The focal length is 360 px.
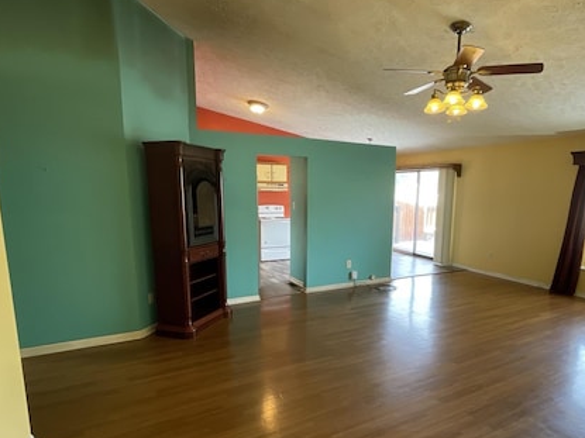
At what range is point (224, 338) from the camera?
3585 millimetres

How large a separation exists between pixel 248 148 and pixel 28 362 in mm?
3064

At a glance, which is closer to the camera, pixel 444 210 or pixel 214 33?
pixel 214 33

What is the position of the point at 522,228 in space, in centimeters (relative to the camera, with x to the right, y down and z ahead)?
(398, 18, 582)

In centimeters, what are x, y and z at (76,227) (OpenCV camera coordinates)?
(-184, 10, 336)

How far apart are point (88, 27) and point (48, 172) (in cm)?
123

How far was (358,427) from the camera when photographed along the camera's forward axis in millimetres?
2142

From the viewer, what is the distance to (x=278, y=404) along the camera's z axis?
7.93ft

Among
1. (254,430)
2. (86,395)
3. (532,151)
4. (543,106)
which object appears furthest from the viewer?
(532,151)

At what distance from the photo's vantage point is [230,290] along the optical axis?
15.4 feet

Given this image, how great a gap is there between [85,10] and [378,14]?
93.5 inches

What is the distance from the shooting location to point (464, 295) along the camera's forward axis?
5030 mm

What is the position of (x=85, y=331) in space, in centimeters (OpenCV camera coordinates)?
(-185, 105, 341)

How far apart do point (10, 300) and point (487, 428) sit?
2.83 metres

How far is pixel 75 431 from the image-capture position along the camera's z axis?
2233mm

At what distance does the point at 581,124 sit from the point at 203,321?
5.21 metres

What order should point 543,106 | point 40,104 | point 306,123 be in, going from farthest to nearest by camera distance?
point 306,123 → point 543,106 → point 40,104

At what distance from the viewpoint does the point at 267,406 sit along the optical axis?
241 cm

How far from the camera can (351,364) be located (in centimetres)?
298

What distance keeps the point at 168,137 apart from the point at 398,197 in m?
6.06

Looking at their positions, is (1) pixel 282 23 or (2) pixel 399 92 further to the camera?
(2) pixel 399 92

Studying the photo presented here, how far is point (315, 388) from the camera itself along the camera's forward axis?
2618 mm

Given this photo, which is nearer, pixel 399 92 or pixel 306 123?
pixel 399 92
